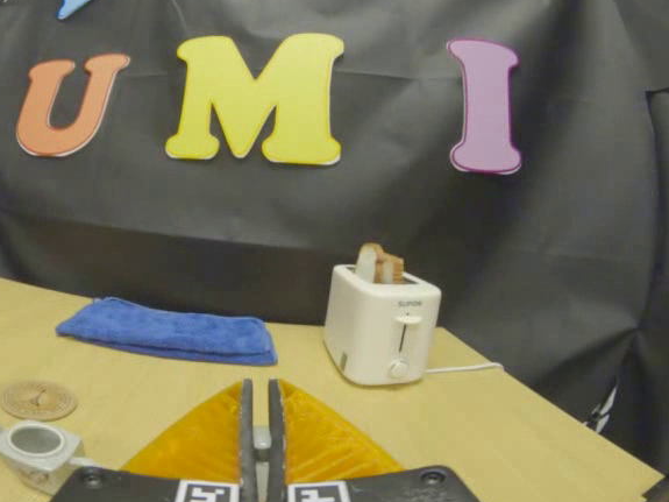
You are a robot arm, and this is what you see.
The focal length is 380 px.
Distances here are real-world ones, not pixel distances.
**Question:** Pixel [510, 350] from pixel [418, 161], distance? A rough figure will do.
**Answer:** 0.46 m

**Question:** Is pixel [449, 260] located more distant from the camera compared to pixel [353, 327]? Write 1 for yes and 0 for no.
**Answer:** 1

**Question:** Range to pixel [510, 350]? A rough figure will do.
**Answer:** 0.69 m

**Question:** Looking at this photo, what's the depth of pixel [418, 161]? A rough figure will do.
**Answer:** 0.65 m

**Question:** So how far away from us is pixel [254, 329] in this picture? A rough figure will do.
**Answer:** 0.64 m

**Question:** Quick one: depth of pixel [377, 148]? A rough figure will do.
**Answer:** 0.66 m

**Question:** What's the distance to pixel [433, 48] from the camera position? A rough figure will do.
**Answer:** 0.63 m

